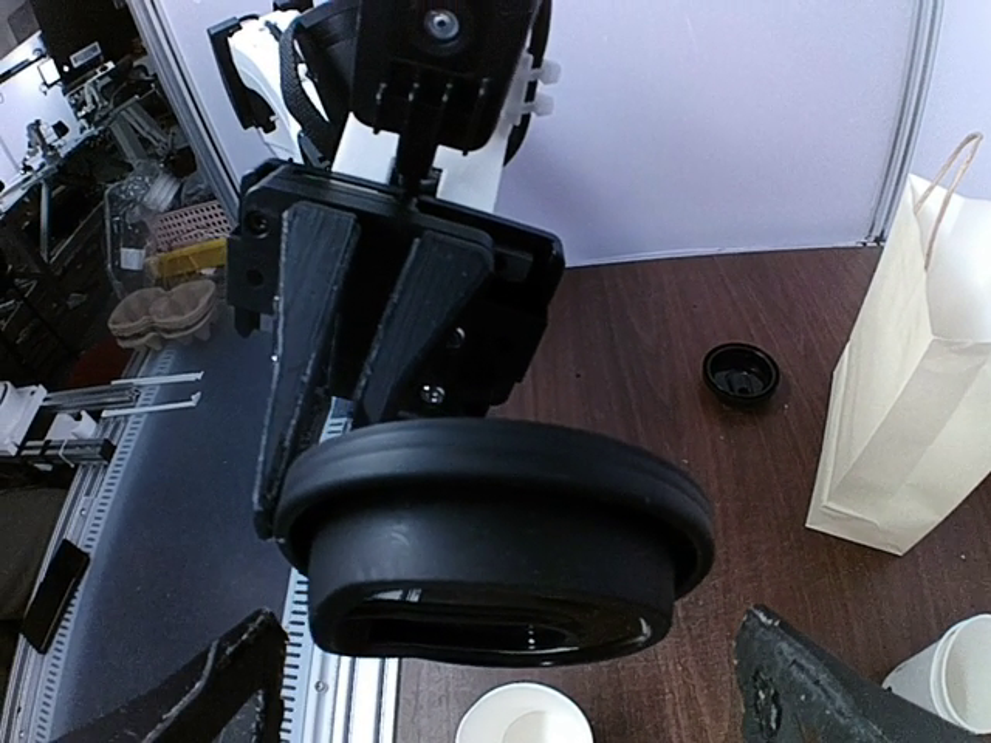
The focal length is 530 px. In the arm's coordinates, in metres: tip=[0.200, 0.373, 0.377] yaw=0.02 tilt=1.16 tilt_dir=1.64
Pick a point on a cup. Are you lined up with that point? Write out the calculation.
Cup: at (517, 712)
Where the gripper would land if lowered vertically: (511, 649)
Gap right in the image ≈ -0.031 m
Gap up in the image ≈ 0.012 m (measured in the arm's xy plane; from this camera angle, the point appears below the landing spot)
Image right, in the arm's axes = (cos(yaw), sin(yaw)) = (cos(0.02), sin(0.02)) = (1.000, 0.020)
Image up, in the arm's axes = (-sin(yaw), cos(yaw)) = (-0.020, 1.000)
Move = gap right · image right + gap up · image up = -0.031 · (1.000, 0.020) + 0.012 · (-0.020, 1.000) = (-0.031, 0.011) m
New position = tip + move = (0.200, 0.373) + (-0.031, 0.011) = (0.169, 0.384) m
Length of the move = √((-0.031)² + 0.011²) = 0.033 m
Lined up (within 0.02 m)? 0.033 ≥ 0.02, so no
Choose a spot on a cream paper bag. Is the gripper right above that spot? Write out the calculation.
Cream paper bag: at (906, 445)
Where the gripper would land if lowered vertically: (511, 649)
Gap right in the image ≈ 0.265 m
Gap up in the image ≈ 0.139 m
Image right, in the arm's axes = (cos(yaw), sin(yaw)) = (cos(0.02), sin(0.02)) = (1.000, 0.020)
Image up, in the arm's axes = (-sin(yaw), cos(yaw)) = (-0.020, 1.000)
Move = gap right · image right + gap up · image up = 0.265 · (1.000, 0.020) + 0.139 · (-0.020, 1.000) = (0.262, 0.144) m
New position = tip + move = (0.200, 0.373) + (0.262, 0.144) = (0.462, 0.517) m
Length of the move = √(0.262² + 0.144²) = 0.299 m
Lined up (within 0.02 m)? 0.299 ≥ 0.02, so no
